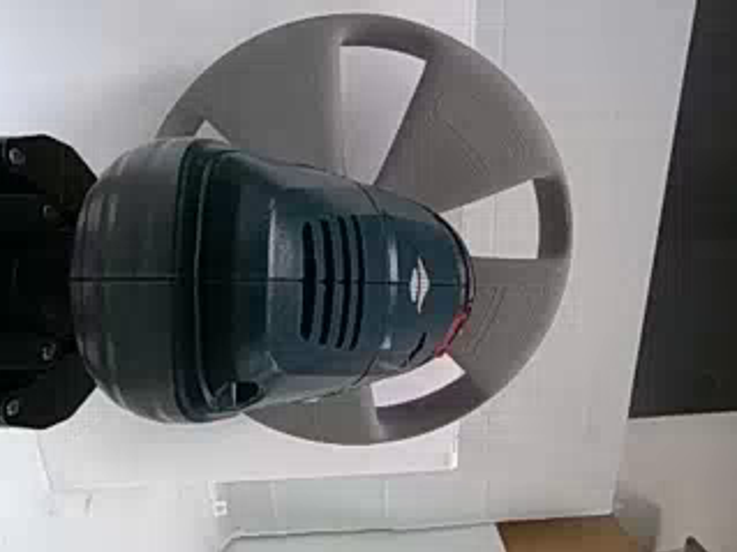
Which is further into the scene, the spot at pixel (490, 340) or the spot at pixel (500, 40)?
spot at pixel (500, 40)
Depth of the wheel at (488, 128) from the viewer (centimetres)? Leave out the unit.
29.7
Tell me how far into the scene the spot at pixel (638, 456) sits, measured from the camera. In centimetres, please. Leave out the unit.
138.7
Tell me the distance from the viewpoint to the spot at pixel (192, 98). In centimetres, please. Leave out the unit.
30.8
